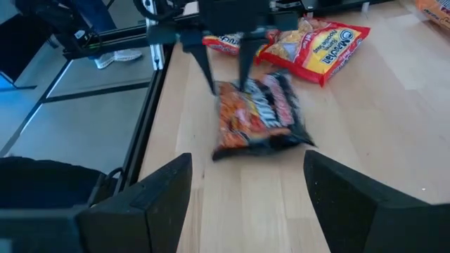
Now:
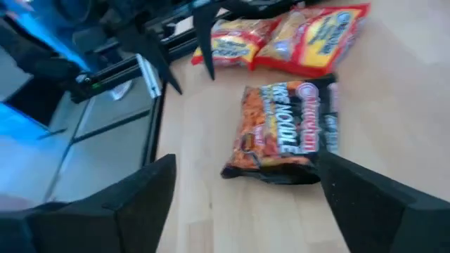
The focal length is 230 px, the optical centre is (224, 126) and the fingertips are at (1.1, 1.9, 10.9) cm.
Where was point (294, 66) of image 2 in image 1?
[297, 68]
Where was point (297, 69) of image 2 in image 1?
[299, 71]
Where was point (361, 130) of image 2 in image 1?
[341, 128]
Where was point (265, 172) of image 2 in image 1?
[253, 147]
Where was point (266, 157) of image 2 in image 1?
[254, 133]
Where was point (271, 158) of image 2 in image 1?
[259, 134]
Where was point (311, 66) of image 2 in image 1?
[312, 71]
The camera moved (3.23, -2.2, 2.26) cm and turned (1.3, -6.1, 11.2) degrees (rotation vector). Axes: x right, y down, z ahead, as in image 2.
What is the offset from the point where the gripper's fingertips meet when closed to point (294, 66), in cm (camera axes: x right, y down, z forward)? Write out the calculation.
Match in image 1: (297, 68)
Lens distortion: small
With the camera's turn undone = (297, 68) rotated by (-1.3, 6.1, -11.2) degrees = (311, 56)
Disparity in x = 311 - 294 = 17 px
Pixels from centre = 311 - 224 = 87 px
Depth = (focal length * move right - pixels from centre * move ahead) / disparity = (230 * 3.23 - 87 * 2.26) / 17 = (742.9 - 196.62) / 17 = 546.28 / 17 = 32.1 cm
Right of the camera ~ 9.9 cm
Down from the camera ~ -8.5 cm
Offset = (right, down, depth) - fingertips = (9.9, -8.5, 32.1) - (1.1, 1.9, 10.9) = (8.8, -10.4, 21.2) cm
Would the fingertips close on that exact spot? no
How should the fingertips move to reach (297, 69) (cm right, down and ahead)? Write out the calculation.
Match in image 1: (299, 71)
Lens distortion: small
With the camera's turn undone = (299, 71) rotated by (-1.3, 6.1, -11.2) degrees = (314, 58)
Disparity in x = 314 - 297 = 17 px
Pixels from centre = 314 - 224 = 90 px
Depth = (focal length * move right - pixels from centre * move ahead) / disparity = (230 * 3.23 - 90 * 2.26) / 17 = (742.9 - 203.4) / 17 = 539.5 / 17 = 31.7 cm
Right of the camera = (x - centre x) * depth / focal length = (297 - 224) * 31.7 / 230 = 10.1 cm
Down from the camera = (y - centre y) * depth / focal length = (69 - 126) * 31.7 / 230 = -7.9 cm
Offset = (right, down, depth) - fingertips = (10.1, -7.9, 31.7) - (1.1, 1.9, 10.9) = (9.0, -9.8, 20.8) cm
Would the fingertips close on that exact spot? no
